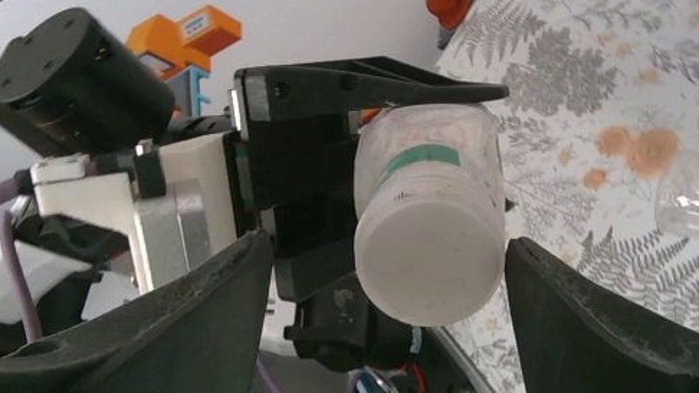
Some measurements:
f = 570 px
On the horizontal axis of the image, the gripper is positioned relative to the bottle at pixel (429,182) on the left.
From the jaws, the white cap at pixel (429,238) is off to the right as seen in the photo.
